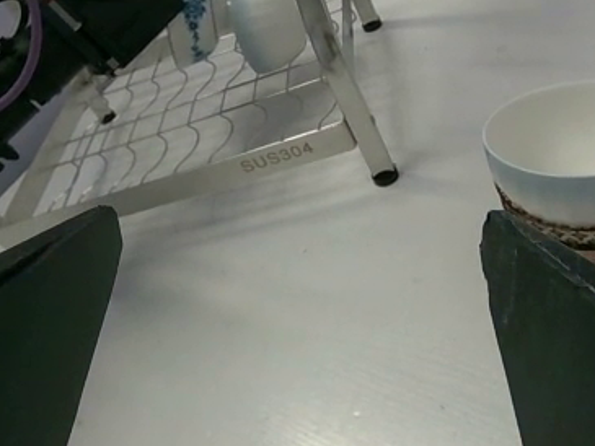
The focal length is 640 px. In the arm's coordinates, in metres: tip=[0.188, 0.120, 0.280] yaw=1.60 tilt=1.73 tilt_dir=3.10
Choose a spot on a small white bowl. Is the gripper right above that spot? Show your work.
Small white bowl: pixel (584, 153)
Going straight down, the gripper lands: below the image
Gap right in the image ≈ 0.093 m
Gap up in the image ≈ 0.207 m
Image right, in the arm's axes = (cos(yaw), sin(yaw)) = (cos(1.60), sin(1.60)) = (-0.029, 1.000)
Image up, in the arm's axes = (-sin(yaw), cos(yaw)) = (-1.000, -0.029)
Move = gap right · image right + gap up · image up = 0.093 · (-0.029, 1.000) + 0.207 · (-1.000, -0.029) = (-0.210, 0.087) m
Goal = tip + move = (0.188, 0.120) + (-0.210, 0.087) = (-0.022, 0.207) m
Distance to move = √((-0.210)² + 0.087²) = 0.227 m
Lined up (within 0.02 m)? 0.227 ≥ 0.02, so no
